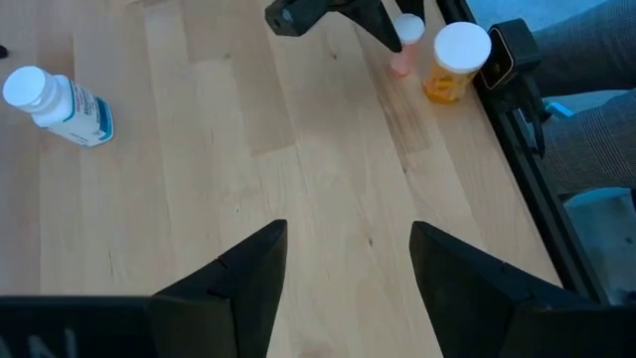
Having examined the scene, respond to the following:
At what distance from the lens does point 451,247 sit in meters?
0.083

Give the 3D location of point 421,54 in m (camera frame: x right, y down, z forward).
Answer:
(0.107, -0.136, 0.340)

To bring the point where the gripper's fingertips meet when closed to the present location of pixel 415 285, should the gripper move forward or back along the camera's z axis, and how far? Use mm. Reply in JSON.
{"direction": "forward", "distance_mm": 173}

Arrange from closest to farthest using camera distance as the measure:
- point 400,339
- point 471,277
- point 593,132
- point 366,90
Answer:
point 471,277, point 400,339, point 366,90, point 593,132

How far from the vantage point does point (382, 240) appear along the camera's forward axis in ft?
0.971

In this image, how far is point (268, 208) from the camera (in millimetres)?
315

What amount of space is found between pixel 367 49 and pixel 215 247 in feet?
0.853

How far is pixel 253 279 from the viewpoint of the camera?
0.235ft

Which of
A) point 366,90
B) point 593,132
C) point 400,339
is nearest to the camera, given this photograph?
point 400,339

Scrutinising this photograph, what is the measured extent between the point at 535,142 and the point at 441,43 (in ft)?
0.434

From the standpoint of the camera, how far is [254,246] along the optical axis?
84 mm

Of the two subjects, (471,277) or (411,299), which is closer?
(471,277)

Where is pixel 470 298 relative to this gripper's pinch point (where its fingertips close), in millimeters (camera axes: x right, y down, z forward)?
(23, 7, -39)

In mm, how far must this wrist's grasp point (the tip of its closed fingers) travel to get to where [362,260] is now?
193

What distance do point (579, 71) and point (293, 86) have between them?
2.252 ft

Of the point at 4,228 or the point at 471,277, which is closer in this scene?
the point at 471,277

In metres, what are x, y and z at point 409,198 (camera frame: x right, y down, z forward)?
(0.084, 0.015, 0.303)

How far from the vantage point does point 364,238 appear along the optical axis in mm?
298

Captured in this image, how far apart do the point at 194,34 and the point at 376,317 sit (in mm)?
366

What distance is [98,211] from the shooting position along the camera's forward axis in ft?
1.094

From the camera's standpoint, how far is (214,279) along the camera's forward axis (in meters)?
0.066

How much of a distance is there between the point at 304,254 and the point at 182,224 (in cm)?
12.7

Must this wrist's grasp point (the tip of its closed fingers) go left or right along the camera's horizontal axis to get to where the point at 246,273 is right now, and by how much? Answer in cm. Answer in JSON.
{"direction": "left", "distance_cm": 2.6}

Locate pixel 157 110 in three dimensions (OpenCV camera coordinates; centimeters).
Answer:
(-18.2, -7.9, 35.6)

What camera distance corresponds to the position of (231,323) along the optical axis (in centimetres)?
6.0

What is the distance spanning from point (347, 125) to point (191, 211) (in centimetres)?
18.0

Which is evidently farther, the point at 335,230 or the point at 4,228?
the point at 4,228
